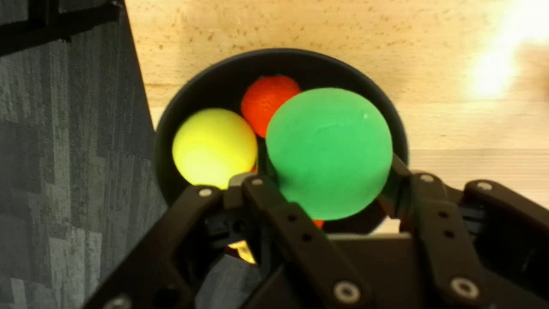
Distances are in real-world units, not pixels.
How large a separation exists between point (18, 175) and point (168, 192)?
1530mm

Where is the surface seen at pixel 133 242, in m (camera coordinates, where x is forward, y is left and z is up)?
(1.533, 0.694, -0.419)

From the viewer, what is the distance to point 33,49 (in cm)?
108.7

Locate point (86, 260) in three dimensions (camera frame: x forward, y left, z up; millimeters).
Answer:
(1609, 966, -534)

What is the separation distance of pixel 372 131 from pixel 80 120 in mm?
1354

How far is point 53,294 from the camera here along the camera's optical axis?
174.7 cm

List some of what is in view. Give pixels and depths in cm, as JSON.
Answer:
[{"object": "round green fruit", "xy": [330, 150], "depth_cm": 13.3}]

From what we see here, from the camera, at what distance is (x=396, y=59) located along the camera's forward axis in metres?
0.234

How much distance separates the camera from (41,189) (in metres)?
1.392

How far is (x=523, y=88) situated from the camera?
24.3cm

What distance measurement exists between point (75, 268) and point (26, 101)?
91.6 cm

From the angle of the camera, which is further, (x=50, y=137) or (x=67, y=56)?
(x=50, y=137)

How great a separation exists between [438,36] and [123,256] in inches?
67.98

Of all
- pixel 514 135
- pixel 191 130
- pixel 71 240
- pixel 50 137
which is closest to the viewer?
pixel 191 130

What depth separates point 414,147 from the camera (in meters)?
0.272

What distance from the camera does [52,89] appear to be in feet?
3.800

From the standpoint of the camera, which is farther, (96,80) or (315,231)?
(96,80)

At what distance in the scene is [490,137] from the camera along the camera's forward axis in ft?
0.869
